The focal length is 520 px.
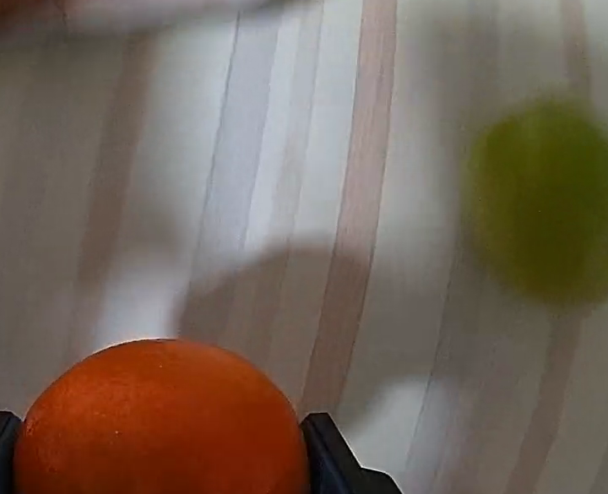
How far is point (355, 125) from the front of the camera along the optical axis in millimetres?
175

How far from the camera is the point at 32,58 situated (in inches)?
7.01

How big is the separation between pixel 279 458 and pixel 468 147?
0.415 ft

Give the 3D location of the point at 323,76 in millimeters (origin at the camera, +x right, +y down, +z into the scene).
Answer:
(9, -59, 177)

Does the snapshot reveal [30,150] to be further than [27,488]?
Yes

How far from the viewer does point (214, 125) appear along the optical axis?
175 mm

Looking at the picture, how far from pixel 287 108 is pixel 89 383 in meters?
0.12

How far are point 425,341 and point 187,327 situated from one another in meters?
0.08

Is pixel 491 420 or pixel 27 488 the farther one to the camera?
pixel 491 420

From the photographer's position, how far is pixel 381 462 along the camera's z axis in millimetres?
165

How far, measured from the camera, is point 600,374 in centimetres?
16.8

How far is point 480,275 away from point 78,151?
14.8 cm

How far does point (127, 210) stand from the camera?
0.565ft

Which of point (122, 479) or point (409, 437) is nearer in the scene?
point (122, 479)

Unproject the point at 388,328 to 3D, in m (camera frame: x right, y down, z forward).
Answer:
(0.028, 0.026, 0.169)

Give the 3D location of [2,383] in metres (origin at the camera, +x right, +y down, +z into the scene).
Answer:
(-0.111, 0.051, 0.166)

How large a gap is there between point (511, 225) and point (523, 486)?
95mm

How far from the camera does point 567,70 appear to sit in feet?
0.58

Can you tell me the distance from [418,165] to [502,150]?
1.56 inches

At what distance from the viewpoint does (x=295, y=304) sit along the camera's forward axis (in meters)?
0.17

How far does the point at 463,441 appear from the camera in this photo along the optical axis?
0.17m
